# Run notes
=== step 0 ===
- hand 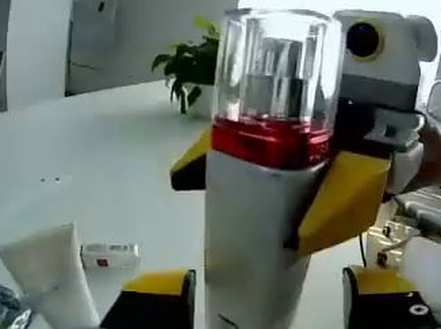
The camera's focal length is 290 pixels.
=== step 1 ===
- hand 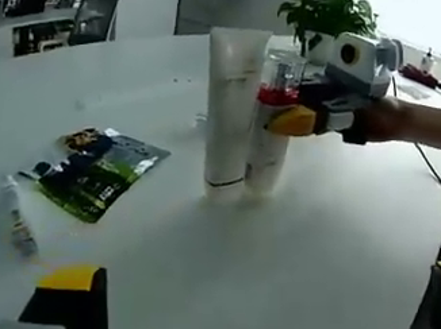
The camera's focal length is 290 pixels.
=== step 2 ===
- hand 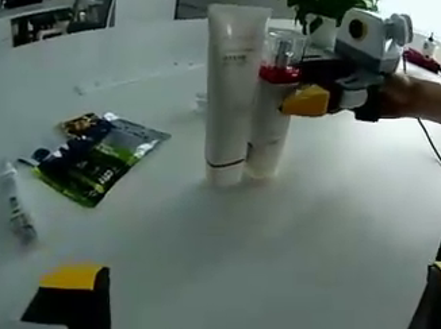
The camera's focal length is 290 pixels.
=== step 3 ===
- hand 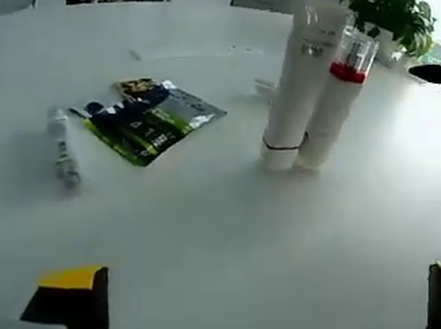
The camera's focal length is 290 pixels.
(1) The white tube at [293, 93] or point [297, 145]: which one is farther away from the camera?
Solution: Point [297, 145]
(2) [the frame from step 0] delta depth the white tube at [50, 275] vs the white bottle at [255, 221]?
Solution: Around 6.9 cm
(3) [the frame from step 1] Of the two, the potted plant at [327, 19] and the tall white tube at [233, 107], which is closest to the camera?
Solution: The tall white tube
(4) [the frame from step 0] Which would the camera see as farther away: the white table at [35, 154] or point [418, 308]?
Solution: The white table at [35, 154]
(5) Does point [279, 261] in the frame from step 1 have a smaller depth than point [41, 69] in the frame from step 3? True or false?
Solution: True
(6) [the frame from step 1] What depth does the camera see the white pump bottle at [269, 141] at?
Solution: Around 28.7 cm
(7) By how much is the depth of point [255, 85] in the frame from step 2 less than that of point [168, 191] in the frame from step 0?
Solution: 30.7 cm
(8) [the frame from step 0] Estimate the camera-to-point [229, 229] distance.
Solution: Around 9.7 cm
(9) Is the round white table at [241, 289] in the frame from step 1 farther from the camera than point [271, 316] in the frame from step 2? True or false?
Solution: True
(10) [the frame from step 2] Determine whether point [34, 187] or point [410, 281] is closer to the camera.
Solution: Point [410, 281]
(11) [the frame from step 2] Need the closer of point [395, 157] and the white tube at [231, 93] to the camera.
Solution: The white tube at [231, 93]
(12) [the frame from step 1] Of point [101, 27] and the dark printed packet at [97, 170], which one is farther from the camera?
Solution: Point [101, 27]
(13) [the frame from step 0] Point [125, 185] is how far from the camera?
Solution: Around 56.1 cm
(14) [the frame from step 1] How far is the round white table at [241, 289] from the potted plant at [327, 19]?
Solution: Around 97.7 cm
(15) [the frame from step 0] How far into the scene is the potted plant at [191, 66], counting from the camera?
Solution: Around 93.5 cm
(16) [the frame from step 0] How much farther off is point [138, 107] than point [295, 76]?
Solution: Around 98.2 cm
